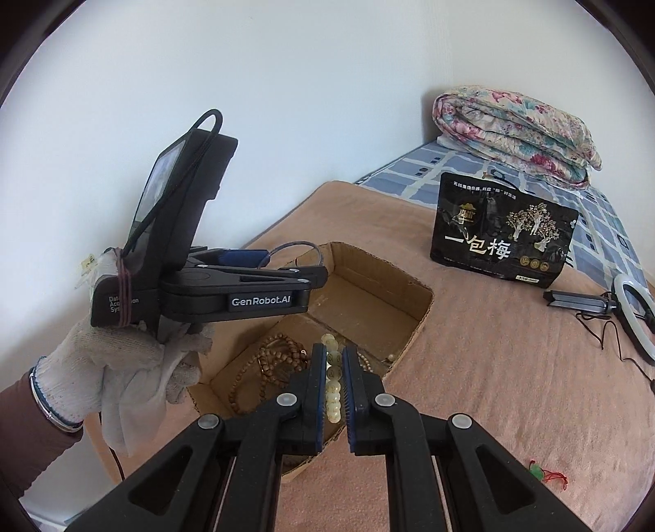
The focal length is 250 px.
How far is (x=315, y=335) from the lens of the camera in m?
0.310

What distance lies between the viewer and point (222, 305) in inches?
4.66

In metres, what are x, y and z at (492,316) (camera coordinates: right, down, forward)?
(0.231, 0.045, 0.301)

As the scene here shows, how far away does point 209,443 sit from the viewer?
5.2cm

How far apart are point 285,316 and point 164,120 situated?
342 mm

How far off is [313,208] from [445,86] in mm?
1102

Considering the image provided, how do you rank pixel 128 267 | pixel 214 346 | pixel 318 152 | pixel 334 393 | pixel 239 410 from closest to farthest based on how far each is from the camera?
1. pixel 128 267
2. pixel 334 393
3. pixel 239 410
4. pixel 214 346
5. pixel 318 152

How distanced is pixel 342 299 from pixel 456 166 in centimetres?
70.0

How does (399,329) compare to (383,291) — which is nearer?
(399,329)

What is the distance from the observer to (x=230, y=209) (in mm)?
415

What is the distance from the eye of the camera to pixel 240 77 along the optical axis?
291 mm

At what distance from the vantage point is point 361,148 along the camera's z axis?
2.063 feet

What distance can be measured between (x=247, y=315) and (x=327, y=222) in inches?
15.26

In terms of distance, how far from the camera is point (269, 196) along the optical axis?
0.472m

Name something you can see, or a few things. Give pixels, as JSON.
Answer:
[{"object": "pale bead bracelet", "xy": [333, 383]}]

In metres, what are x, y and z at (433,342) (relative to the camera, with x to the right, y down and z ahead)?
(0.130, 0.073, 0.290)

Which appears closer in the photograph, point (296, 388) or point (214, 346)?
point (296, 388)

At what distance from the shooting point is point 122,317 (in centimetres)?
8.9
